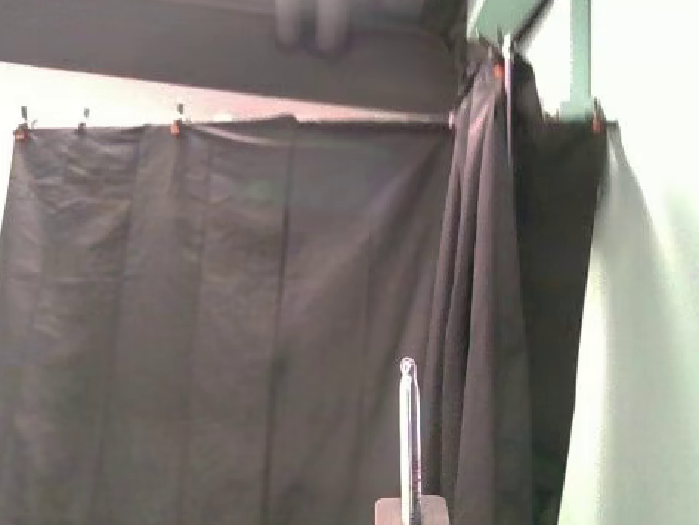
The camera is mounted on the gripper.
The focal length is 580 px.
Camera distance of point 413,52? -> roughly 331.8 centimetres
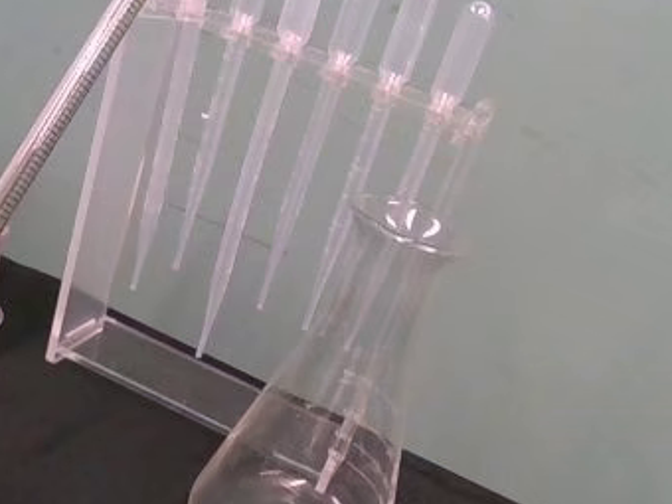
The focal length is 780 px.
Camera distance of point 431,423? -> roughly 68.4 centimetres
